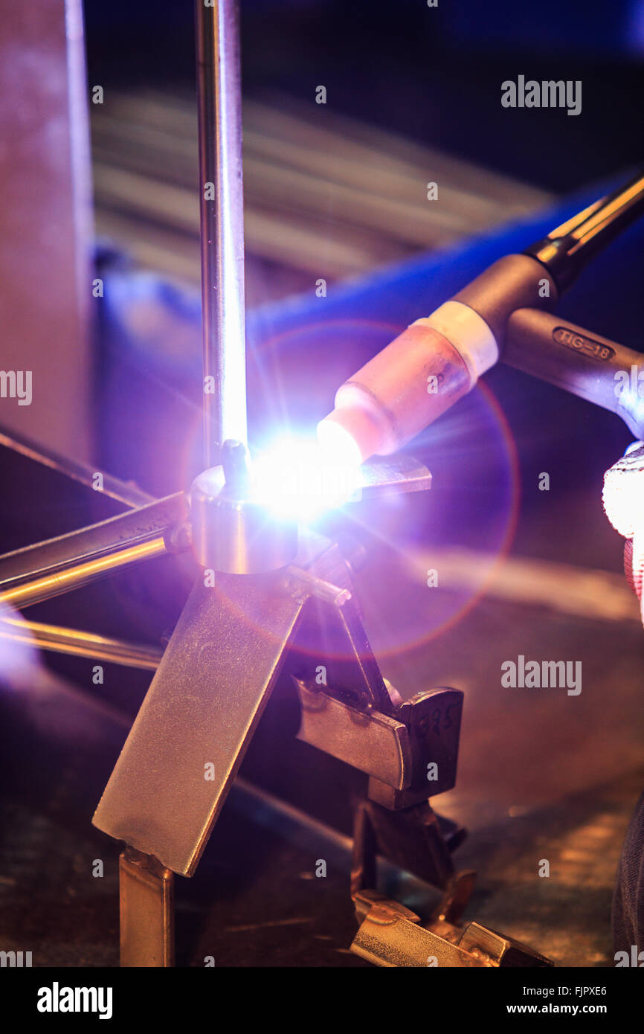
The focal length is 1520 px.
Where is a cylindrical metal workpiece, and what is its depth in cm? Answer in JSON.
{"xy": [237, 528], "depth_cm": 37.7}
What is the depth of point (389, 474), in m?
0.410
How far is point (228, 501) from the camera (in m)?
0.375
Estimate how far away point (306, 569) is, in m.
0.403
